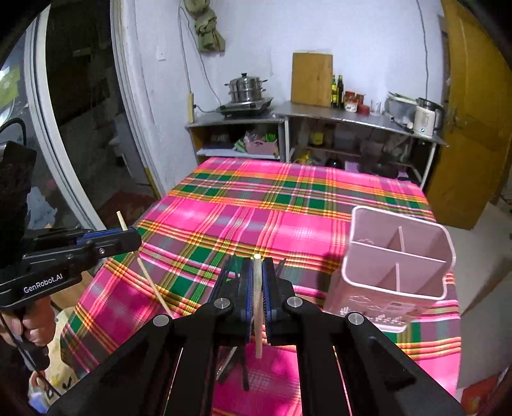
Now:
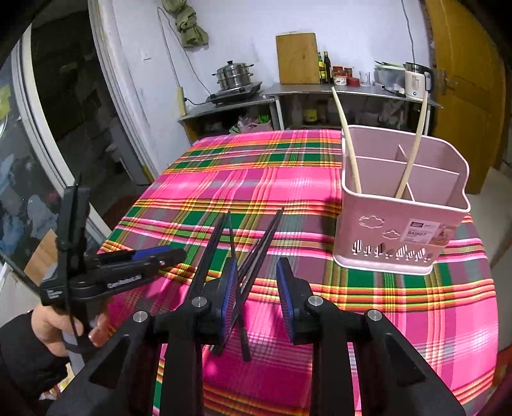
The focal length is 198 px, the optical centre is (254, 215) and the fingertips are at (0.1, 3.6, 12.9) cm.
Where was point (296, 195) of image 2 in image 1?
[298, 247]
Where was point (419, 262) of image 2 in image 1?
[395, 324]
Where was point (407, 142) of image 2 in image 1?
[406, 223]
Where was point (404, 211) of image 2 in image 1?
[387, 296]
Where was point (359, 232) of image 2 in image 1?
[348, 303]
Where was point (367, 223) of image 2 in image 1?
[356, 299]
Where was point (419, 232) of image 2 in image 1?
[397, 308]
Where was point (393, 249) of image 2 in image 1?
[374, 315]
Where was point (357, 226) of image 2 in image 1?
[347, 300]
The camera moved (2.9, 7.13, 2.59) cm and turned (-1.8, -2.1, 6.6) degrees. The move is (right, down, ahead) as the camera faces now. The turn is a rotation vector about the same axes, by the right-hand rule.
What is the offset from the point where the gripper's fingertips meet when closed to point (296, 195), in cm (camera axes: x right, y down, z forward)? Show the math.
Same point in image 1: (298, 247)
Lens distortion: small
Without the rotation = (298, 247) rotated by (1.8, 2.1, -6.6) degrees = (309, 235)
Shift in y = 235 - 195 = 40 px
Pixels from centre = 235 - 215 = 20 px
Depth = (focal length * move down - pixels from centre * move ahead) / shift = (198 * 7.13 - 20 * 2.59) / 40 = (1411.74 - 51.8) / 40 = 1359.94 / 40 = 34.0 cm
Right of the camera = (x - centre x) * depth / focal length = (296 - 254) * 34.0 / 198 = 7.2 cm
Down from the camera = (y - centre y) * depth / focal length = (195 - 215) * 34.0 / 198 = -3.4 cm
From the fingertips = (right, down, depth) - fingertips = (7.2, -3.4, 34.0) - (0.1, 3.6, 12.9) = (7.1, -7.0, 21.1) cm
Between the fingers? no
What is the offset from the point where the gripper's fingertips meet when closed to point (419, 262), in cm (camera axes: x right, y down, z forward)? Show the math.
Same point in image 1: (395, 324)
Lens distortion: too large to triangulate
Depth ~ 17.1 cm
Right of the camera ~ 19.9 cm
Down from the camera ~ 5.7 cm
From the fingertips = (right, down, depth) - fingertips = (19.9, 5.7, 17.1) - (0.1, 3.6, 12.9) = (19.8, 2.1, 4.2) cm
Between the fingers? no
